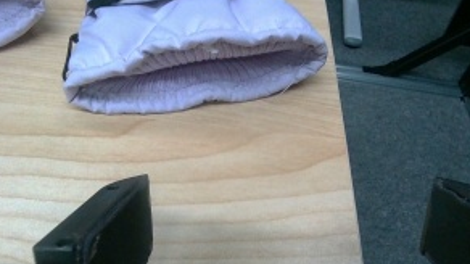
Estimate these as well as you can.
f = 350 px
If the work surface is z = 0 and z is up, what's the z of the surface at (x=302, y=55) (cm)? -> 1.8 centimetres
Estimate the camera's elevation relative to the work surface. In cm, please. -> 11.1 centimetres
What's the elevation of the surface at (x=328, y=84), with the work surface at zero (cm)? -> 0.0 centimetres
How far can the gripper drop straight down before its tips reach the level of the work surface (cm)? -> 1.9 centimetres
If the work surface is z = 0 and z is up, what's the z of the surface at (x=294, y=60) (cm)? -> 1.6 centimetres
